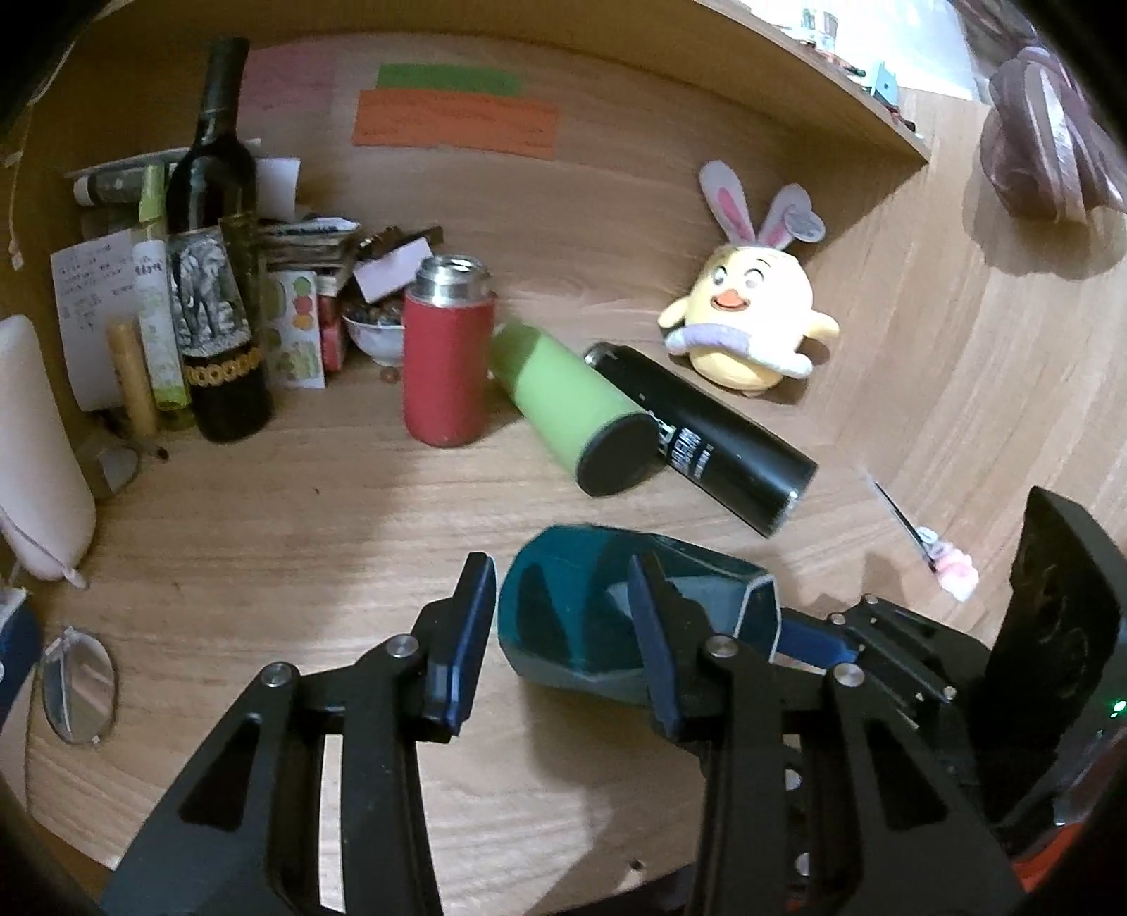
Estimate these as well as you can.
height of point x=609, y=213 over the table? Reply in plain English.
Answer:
Its height is 163 millimetres.
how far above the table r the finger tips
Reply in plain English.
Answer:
I'd estimate 86 millimetres.
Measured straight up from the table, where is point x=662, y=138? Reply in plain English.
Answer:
Its height is 271 millimetres.
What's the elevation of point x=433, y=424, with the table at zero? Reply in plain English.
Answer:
Its height is 19 millimetres.
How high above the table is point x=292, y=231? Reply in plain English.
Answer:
It's 142 millimetres up.
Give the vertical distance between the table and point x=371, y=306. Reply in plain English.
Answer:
Its height is 63 millimetres.
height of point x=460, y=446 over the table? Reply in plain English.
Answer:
Its height is 0 millimetres.
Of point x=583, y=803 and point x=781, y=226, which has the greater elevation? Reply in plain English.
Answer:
Point x=781, y=226 is higher.
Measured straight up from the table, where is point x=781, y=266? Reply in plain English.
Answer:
It's 164 millimetres up.
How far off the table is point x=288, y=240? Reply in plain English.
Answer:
Its height is 136 millimetres.
